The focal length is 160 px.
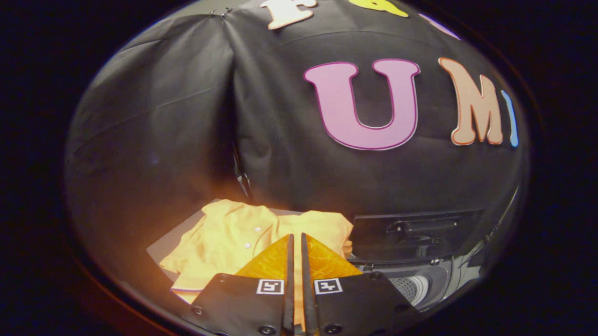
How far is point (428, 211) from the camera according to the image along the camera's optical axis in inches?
16.24

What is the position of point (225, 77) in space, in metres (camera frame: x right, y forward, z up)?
(-0.229, 0.377, 0.324)

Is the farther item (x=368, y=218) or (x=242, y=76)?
(x=242, y=76)

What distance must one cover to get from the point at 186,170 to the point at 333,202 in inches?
20.25

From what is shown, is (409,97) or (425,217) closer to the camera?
(425,217)

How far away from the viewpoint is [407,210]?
17.74 inches

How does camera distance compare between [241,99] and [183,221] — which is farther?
[241,99]

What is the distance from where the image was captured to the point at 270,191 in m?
0.612

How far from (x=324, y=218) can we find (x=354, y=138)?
28.1cm

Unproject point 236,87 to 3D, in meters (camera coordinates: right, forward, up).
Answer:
(-0.199, 0.419, 0.297)

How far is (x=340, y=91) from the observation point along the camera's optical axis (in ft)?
1.241

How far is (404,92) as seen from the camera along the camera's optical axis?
0.293 metres

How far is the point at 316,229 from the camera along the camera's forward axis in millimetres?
260

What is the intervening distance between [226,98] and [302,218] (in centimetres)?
44.6

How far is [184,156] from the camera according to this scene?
1.195ft

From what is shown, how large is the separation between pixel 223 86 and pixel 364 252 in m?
0.674

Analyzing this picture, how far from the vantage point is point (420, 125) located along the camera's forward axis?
1.056 feet
